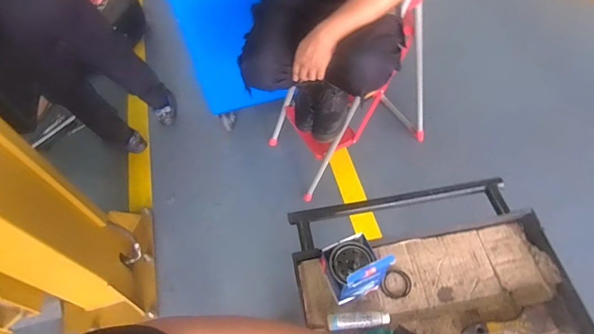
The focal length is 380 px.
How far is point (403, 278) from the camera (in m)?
0.677
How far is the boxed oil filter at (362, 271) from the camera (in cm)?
61.3
